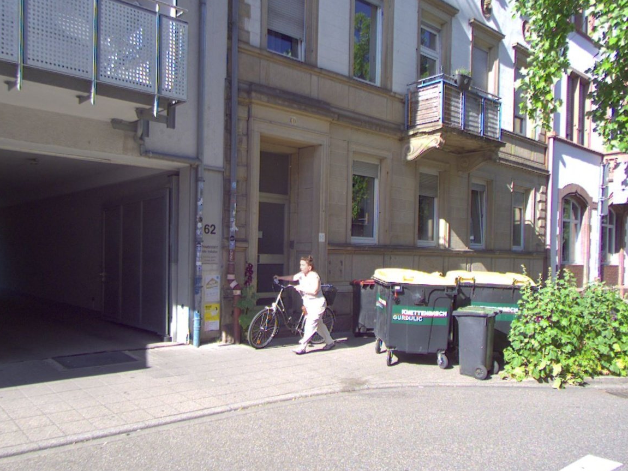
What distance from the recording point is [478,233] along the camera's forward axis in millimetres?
15488

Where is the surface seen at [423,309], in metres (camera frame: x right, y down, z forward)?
(1.53, 1.03, 7.95)

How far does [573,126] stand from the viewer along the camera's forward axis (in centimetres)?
1918

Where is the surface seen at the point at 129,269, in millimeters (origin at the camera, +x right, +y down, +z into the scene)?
(-3480, 619, 9846)

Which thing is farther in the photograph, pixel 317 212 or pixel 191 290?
pixel 317 212

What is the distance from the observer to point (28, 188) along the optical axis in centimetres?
1435

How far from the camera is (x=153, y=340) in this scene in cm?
852

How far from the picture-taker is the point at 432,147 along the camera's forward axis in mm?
12042

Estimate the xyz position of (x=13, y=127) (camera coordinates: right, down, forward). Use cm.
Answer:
(-384, -133, 657)

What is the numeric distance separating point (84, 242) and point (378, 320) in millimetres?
7106

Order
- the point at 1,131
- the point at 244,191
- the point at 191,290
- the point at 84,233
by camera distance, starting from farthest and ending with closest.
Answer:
1. the point at 84,233
2. the point at 244,191
3. the point at 191,290
4. the point at 1,131

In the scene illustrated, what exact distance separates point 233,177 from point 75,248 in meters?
5.72

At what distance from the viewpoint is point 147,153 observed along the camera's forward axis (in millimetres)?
7797

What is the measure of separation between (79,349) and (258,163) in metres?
4.70

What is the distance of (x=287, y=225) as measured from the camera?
10.8 m

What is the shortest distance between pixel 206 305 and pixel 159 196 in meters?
1.95

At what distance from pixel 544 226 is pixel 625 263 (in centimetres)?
730

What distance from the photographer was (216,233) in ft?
28.9

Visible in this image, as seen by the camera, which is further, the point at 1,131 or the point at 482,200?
the point at 482,200

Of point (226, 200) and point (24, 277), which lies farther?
point (24, 277)

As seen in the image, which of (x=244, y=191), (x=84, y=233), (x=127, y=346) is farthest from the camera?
(x=84, y=233)

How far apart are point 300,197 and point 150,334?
3905 mm

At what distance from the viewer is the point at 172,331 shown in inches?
339
